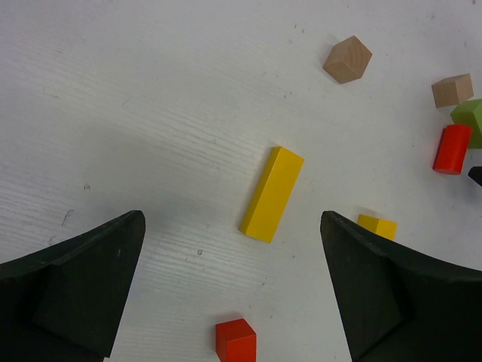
Input: If the short yellow block located at (376, 225) started tipping sideways toward the long yellow block located at (272, 194), which side of the short yellow block located at (376, 225), right or left as the camera sees it, would need a brace?
(a) left
(b) right
Output: a
Input: Which direction should a lid resting on the short yellow block located at (376, 225) be shifted in the image to cover the red cube located at (236, 340) instead, right or left?
(a) left
(b) right
Output: a
